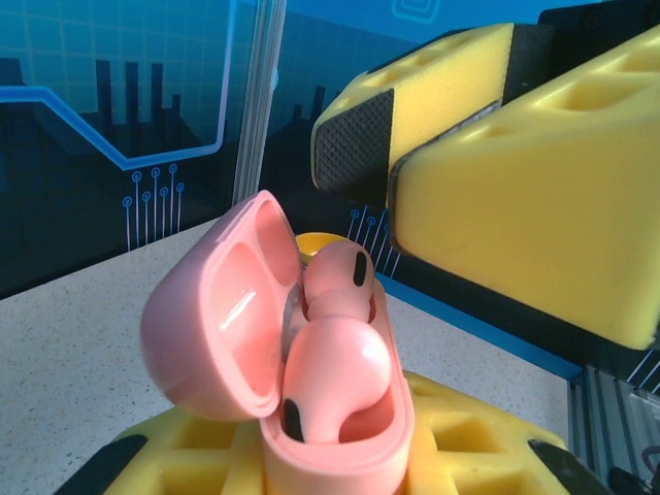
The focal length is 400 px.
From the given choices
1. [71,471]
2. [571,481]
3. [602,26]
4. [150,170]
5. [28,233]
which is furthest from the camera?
[150,170]

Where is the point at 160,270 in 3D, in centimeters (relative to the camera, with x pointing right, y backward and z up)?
(-27.2, -64.2, -3.8)

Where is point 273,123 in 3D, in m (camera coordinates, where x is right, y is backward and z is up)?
(-0.114, -0.812, 0.250)

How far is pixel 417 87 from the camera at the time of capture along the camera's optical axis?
9.4 centimetres

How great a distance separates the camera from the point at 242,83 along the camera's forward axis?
762 mm

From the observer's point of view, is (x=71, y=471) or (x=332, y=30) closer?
(x=71, y=471)

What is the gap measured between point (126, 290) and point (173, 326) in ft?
2.007

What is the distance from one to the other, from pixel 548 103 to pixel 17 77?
1.864ft

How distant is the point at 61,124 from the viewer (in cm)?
50.4

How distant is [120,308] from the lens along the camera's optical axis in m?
0.549

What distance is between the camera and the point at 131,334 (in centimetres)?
51.4

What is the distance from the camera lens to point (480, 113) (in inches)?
4.16

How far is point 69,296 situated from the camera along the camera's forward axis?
547 mm

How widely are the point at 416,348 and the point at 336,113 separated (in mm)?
573

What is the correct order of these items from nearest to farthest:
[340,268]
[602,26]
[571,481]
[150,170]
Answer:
1. [571,481]
2. [340,268]
3. [602,26]
4. [150,170]

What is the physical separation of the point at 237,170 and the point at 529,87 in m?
0.788

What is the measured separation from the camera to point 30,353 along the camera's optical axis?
0.456 m

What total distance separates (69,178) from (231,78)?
33.6 cm

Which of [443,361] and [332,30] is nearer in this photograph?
[443,361]

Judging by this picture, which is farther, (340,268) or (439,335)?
(439,335)

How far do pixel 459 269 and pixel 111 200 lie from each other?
0.659 meters

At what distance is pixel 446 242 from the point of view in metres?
0.061

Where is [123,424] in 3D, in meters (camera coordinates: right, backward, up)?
(-0.212, -0.407, -0.182)
